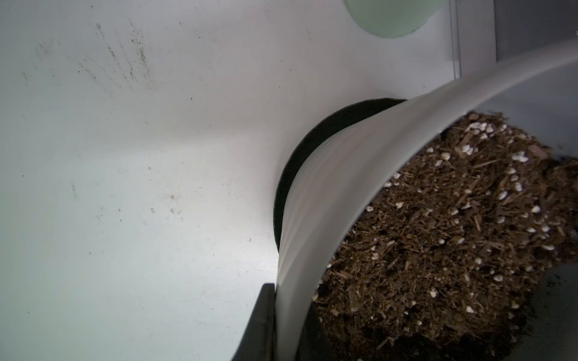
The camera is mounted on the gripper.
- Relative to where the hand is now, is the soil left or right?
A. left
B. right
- B.
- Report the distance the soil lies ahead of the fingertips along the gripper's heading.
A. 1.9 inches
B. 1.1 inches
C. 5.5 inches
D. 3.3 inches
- A.
